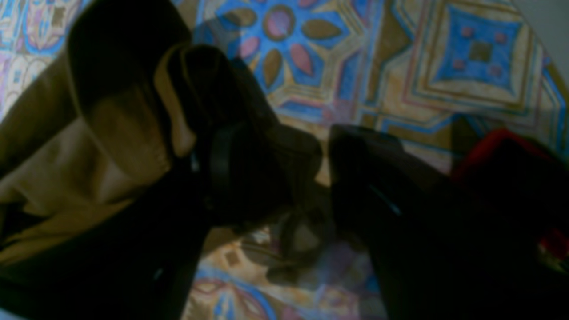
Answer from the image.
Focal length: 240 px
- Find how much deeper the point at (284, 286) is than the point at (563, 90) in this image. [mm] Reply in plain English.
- The point at (284, 286) is farther from the camera than the point at (563, 90) by 35 millimeters.
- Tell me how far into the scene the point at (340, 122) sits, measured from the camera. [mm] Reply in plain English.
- The camera's distance to the point at (340, 122) comes out to 106 millimeters.
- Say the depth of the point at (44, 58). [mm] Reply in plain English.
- The range from the camera to the point at (44, 58) is 156 millimeters.
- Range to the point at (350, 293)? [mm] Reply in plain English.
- Measured from the camera, the point at (350, 293) is 110 millimeters away.
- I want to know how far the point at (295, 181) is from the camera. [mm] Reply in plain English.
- The distance between the lens and the point at (295, 181) is 112 millimeters.
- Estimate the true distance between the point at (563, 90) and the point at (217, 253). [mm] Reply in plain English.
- The segment joining the point at (563, 90) and the point at (217, 253) has a length of 159 millimeters.
